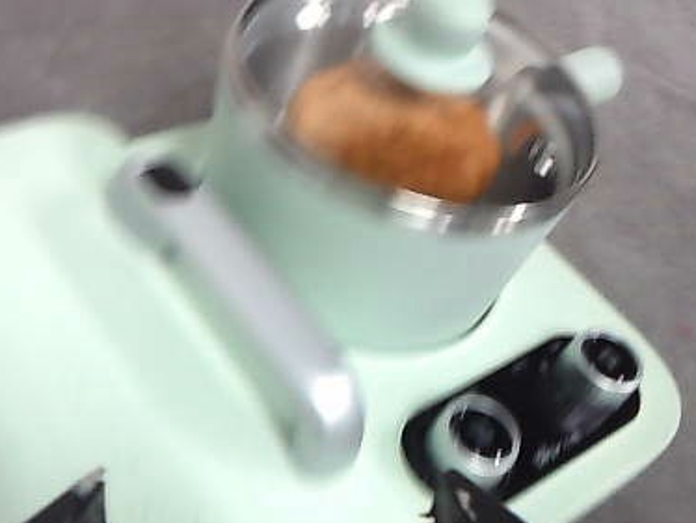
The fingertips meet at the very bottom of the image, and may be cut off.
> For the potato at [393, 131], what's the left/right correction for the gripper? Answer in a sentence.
To line the gripper up with the potato at [393, 131], it needs to move 0.048m right.
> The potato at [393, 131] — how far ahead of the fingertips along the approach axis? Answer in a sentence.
The potato at [393, 131] lies ahead of the gripper tips, along the gripper axis, by 0.242m.
